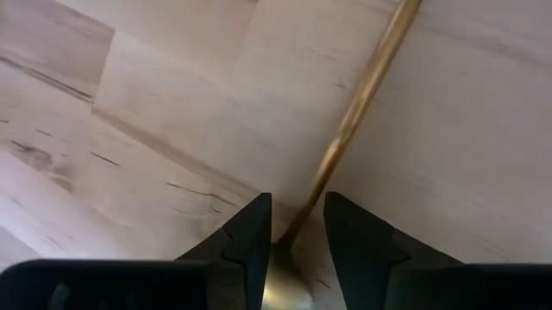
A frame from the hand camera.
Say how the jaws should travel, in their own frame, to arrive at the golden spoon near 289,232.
0.6 cm left, then 0.8 cm down, then 0.6 cm back

